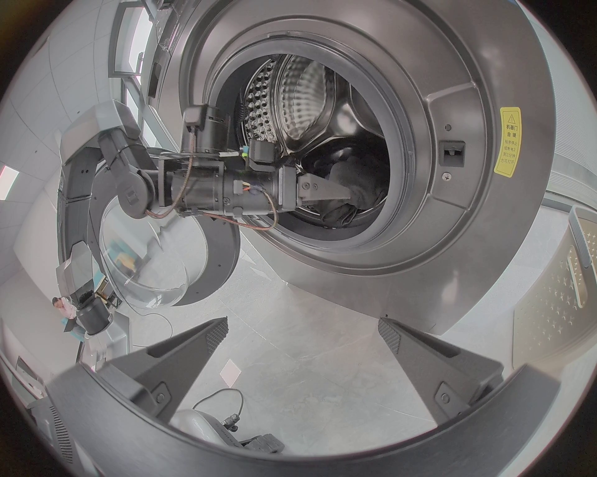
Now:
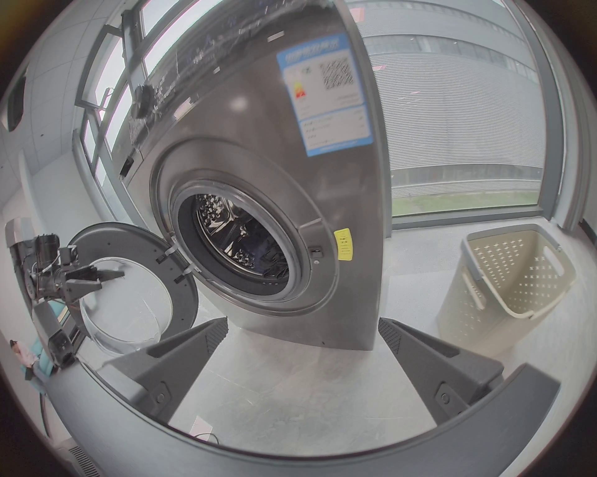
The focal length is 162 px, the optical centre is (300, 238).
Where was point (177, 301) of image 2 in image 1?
[214, 243]
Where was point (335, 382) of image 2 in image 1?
[387, 365]
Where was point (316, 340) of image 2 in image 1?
[377, 310]
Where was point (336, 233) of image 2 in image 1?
[503, 112]
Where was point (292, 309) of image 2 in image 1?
[364, 266]
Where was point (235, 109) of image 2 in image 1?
out of view
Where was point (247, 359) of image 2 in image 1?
[289, 318]
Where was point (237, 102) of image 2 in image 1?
out of view
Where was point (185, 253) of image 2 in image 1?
hidden
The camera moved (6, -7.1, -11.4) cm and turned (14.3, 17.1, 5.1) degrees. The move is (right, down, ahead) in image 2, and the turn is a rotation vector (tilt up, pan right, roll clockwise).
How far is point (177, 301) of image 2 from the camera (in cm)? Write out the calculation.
Same point in image 1: (214, 243)
Lens distortion: too large to triangulate
Depth ≈ 38.7 cm
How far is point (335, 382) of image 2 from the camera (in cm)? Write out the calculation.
Same point in image 1: (387, 365)
Lens distortion: too large to triangulate
Depth ≈ 40.7 cm
